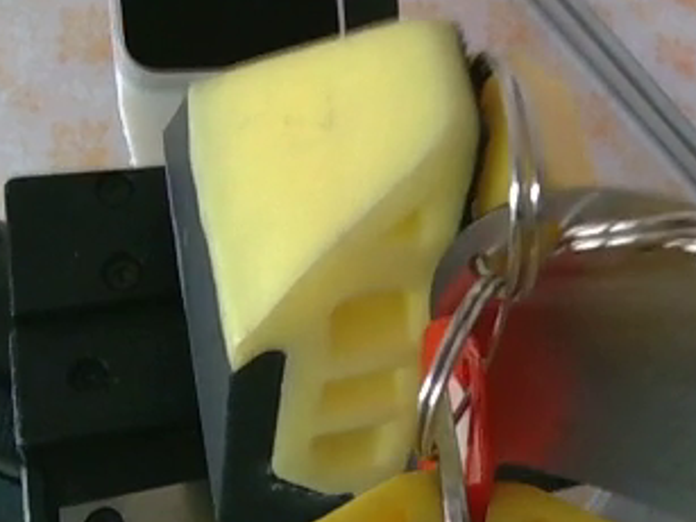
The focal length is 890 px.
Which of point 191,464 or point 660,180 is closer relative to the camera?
point 191,464

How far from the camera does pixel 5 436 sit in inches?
8.54

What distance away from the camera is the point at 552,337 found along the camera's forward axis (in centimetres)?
10.1

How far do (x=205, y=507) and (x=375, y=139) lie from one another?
0.085 m

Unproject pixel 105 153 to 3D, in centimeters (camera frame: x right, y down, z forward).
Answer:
(-19.7, -9.0, 76.0)

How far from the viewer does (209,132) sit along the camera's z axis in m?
0.103

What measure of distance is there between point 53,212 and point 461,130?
0.290 ft

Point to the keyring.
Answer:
(518, 184)

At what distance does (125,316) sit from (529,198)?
0.286ft

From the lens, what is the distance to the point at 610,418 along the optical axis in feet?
0.353

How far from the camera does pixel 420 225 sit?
88 mm

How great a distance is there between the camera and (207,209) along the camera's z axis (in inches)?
3.98

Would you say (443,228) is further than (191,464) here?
No

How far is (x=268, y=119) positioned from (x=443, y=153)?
0.074ft

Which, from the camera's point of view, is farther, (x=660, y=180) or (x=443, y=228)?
(x=660, y=180)

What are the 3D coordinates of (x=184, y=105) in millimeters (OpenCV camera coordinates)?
(-19, -19, 110)

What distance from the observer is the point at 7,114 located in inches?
29.31

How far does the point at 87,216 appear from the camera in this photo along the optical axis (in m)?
0.152
